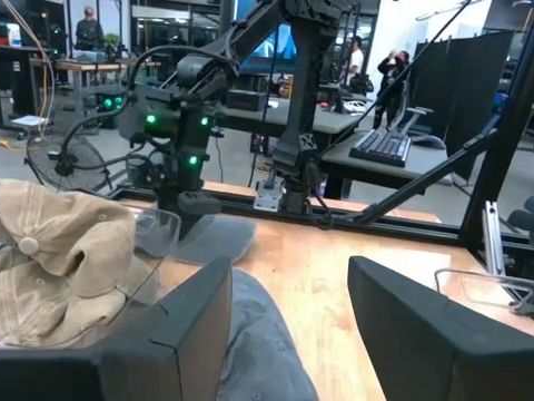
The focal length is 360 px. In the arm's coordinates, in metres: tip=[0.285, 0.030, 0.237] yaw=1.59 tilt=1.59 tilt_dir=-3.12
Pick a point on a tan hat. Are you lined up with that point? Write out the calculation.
Tan hat: pixel (40, 262)
Spot straight below the gripper: below the image
Error right in the image ≈ -0.201 m
Error up in the image ≈ 0.205 m
Image right, in the arm's axes = (cos(yaw), sin(yaw)) = (cos(1.59), sin(1.59)) = (-0.019, 1.000)
Image up, in the arm's axes = (-sin(yaw), cos(yaw)) = (-1.000, -0.019)
Move = error right × image right + error up × image up = -0.201 × (-0.019, 1.000) + 0.205 × (-1.000, -0.019) = (-0.201, -0.205) m
Goal = tip + move = (0.285, 0.030) + (-0.201, -0.205) = (0.084, -0.175) m
Length of the move = √((-0.201)² + (-0.205)²) = 0.287 m
Lined up (within 0.02 m)? 0.287 ≥ 0.02, so no
